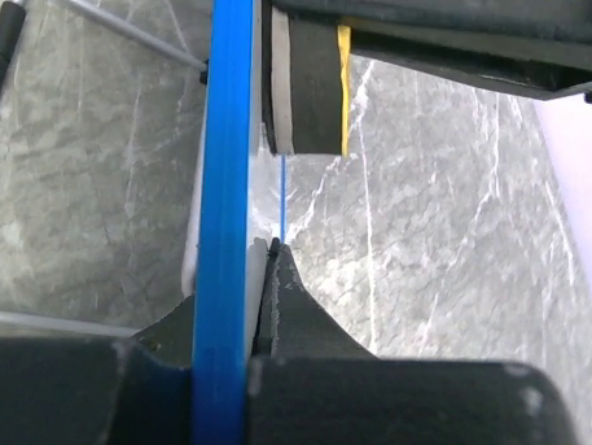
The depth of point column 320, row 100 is 11.4 centimetres.
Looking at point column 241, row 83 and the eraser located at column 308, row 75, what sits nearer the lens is point column 241, row 83.
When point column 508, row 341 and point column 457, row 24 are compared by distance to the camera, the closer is point column 457, row 24.
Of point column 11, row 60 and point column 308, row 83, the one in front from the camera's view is point column 308, row 83.
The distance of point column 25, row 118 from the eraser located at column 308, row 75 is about 16.2 centimetres.
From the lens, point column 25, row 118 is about 21.7 centimetres away.
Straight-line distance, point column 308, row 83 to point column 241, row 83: 4.7 centimetres.
